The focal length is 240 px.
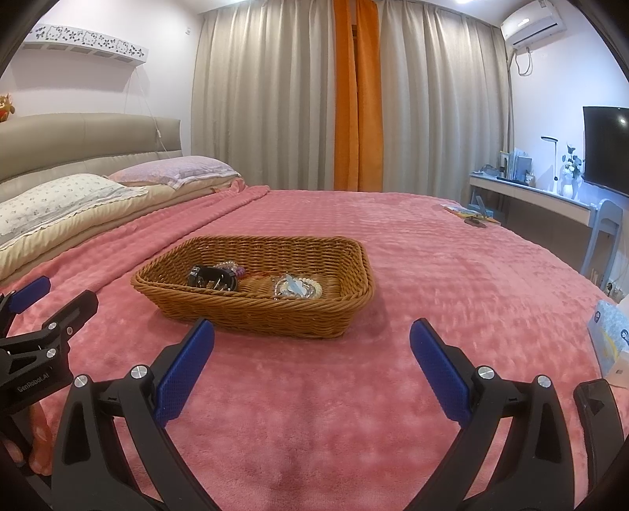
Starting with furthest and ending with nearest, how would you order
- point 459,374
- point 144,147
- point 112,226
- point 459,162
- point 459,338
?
point 459,162 → point 144,147 → point 112,226 → point 459,338 → point 459,374

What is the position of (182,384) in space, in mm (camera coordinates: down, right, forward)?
(45, -46, 68)

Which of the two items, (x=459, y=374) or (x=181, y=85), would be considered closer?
(x=459, y=374)

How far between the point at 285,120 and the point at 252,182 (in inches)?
24.82

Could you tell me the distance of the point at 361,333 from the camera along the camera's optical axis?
0.249 meters

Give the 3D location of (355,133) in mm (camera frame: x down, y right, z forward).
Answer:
(-1007, 338, 1794)

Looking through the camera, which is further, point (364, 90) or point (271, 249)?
point (364, 90)

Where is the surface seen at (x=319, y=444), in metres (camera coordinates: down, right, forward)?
(0.132, 0.004, 0.132)

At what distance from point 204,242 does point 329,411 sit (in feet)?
1.098

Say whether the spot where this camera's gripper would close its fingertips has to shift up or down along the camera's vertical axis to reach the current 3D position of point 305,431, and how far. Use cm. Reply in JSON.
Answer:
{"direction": "down", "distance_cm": 9.1}

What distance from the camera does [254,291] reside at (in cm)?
31.6

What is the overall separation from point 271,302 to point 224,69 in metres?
2.446

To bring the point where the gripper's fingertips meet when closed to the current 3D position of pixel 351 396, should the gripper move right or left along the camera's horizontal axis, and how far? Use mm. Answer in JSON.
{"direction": "right", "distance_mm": 30}

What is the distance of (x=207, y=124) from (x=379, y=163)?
1.617m

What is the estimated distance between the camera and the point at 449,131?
1.690 metres

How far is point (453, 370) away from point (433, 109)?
7.525 feet

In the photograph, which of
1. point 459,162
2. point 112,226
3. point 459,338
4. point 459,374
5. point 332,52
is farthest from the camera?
point 459,162

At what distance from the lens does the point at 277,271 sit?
0.373 metres

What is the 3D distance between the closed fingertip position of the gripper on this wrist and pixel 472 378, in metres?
0.087

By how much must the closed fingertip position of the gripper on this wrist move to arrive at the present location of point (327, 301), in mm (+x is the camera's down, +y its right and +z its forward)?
(3, 11, 78)

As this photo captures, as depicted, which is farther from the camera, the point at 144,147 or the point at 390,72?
the point at 390,72

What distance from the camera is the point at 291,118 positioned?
5.898 feet

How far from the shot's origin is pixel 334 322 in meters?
0.224

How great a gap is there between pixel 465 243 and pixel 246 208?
781mm

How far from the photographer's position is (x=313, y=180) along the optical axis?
1977mm

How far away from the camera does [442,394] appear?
68 millimetres

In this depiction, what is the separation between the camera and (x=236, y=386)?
0.180 meters
